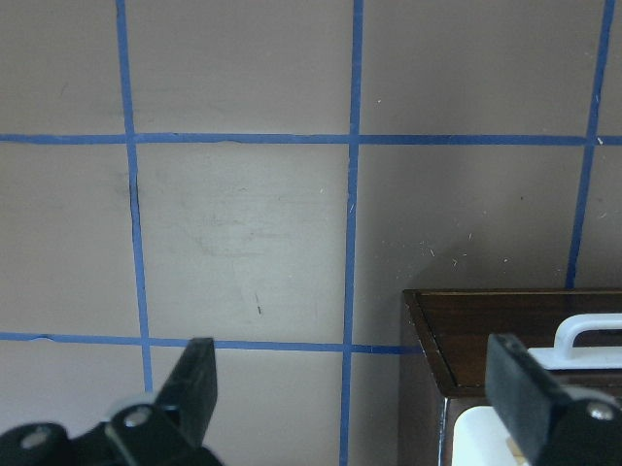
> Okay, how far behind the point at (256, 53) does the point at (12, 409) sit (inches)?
The point at (12, 409) sits 4.1 inches further back.
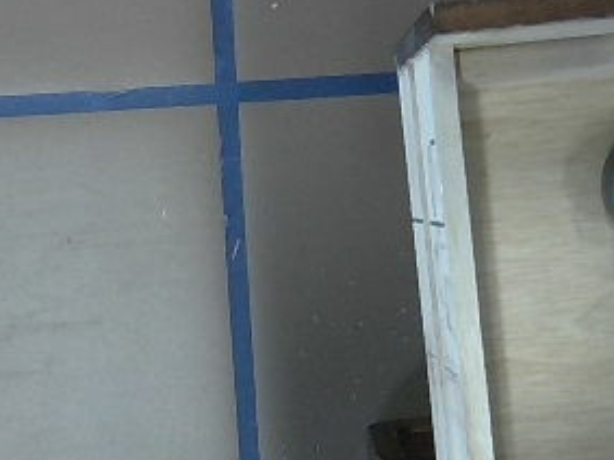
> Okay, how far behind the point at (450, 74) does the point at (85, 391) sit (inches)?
The point at (85, 391) sits 6.6 inches further back.
